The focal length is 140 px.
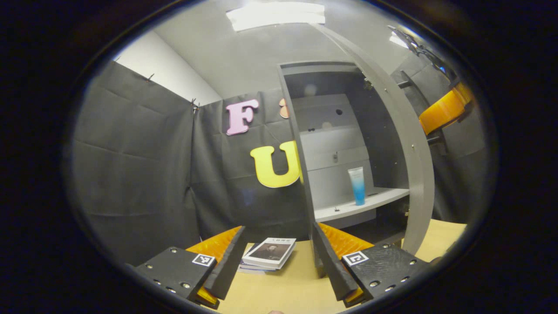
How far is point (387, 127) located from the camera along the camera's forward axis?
423 mm

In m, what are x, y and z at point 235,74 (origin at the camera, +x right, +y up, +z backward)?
(-0.768, 1.697, -2.001)

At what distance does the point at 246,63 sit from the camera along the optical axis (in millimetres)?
1768

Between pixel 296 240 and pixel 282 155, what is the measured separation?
26.77 inches

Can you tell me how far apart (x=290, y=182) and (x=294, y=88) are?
0.625 metres

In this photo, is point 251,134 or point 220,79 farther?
point 220,79

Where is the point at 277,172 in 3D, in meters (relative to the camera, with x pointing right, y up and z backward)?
(-0.006, -0.110, -0.918)

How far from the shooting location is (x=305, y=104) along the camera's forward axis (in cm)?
76.6

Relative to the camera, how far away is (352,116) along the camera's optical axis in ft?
2.308

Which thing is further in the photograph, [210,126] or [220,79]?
[220,79]

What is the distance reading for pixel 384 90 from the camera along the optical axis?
0.350 m

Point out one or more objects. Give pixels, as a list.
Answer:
- door (412, 174)
- wooden table (279, 291)

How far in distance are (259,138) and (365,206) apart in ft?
2.788

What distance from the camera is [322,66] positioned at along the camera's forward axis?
1.477ft

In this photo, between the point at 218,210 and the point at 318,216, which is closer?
the point at 318,216

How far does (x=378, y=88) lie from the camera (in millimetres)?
365

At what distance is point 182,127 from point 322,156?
1.095 metres

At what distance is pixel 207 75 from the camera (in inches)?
72.14
